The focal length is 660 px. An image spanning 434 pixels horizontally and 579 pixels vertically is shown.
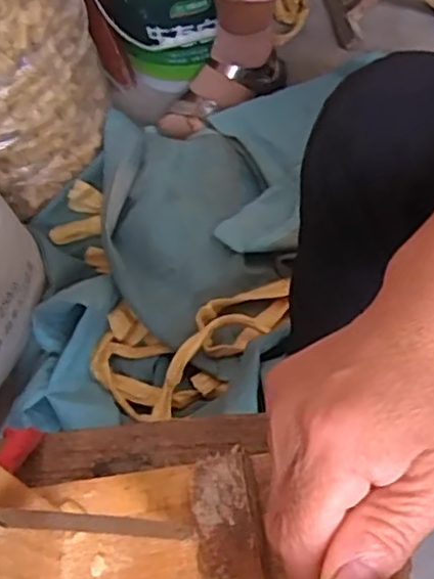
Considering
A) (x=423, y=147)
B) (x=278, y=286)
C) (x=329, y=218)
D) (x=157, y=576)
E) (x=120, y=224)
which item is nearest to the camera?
(x=157, y=576)

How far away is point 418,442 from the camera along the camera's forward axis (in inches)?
8.56

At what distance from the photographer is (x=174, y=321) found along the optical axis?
0.736 metres

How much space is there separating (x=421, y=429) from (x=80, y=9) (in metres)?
0.757

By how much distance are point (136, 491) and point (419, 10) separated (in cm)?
102.9

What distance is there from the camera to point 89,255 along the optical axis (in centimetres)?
87.5

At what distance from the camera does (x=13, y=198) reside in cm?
85.7

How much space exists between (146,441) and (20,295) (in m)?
0.417

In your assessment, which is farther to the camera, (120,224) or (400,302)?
(120,224)

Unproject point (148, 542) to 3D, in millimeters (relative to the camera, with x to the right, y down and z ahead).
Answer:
(-31, 113, 306)

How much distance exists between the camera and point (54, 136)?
2.723 feet

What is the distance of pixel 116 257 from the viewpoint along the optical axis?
772mm

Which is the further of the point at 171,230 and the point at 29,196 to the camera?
the point at 29,196

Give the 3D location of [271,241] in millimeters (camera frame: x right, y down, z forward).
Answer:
(59, -53, 721)

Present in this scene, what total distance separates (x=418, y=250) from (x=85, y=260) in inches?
25.80

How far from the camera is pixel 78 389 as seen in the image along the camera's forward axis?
28.18 inches

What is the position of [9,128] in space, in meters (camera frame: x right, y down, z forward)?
(-0.250, -0.195, 0.775)

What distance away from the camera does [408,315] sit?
9.71 inches

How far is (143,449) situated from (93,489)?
3.9cm

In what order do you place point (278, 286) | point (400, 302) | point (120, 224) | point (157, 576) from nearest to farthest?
point (400, 302), point (157, 576), point (278, 286), point (120, 224)

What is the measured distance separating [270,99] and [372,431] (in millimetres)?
696

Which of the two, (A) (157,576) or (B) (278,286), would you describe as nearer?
(A) (157,576)

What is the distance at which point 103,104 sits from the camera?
0.924 meters
